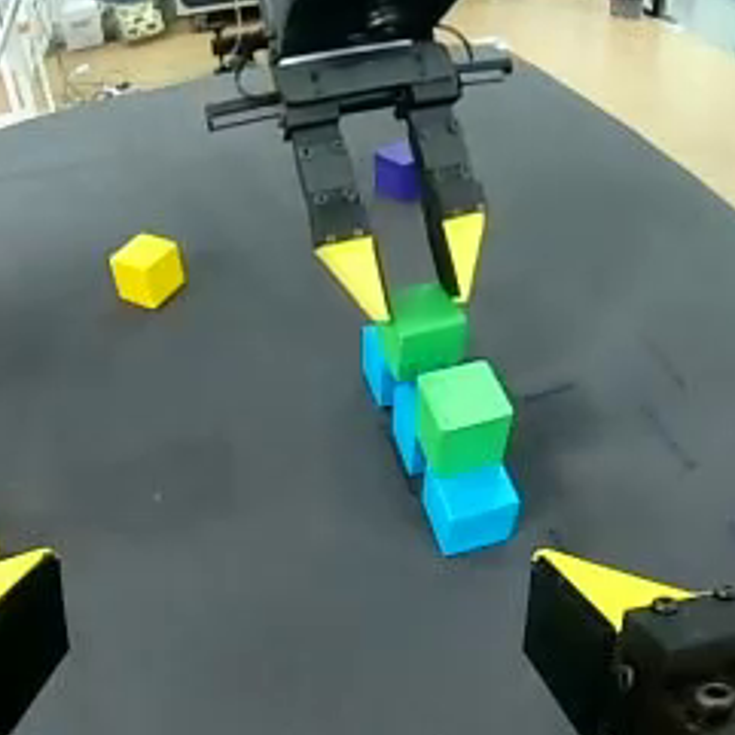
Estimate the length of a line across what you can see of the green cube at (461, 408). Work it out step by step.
Actual span ≈ 4.0 cm
Endpoints: (452, 367), (475, 468)
Span in pixels = √((475 − 452)² + (468 − 367)²) = 104 px
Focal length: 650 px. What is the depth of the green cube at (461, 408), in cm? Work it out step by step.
Depth = focal length × actual span / span in pixels = 650 × 4.0 / 104 = 25.0 cm
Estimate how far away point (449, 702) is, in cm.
20.2
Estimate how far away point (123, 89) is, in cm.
270.5
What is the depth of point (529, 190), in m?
0.459
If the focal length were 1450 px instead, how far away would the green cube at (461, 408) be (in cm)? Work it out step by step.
Depth = focal length × actual span / span in pixels = 1450 × 4.0 / 104 = 55.8 cm
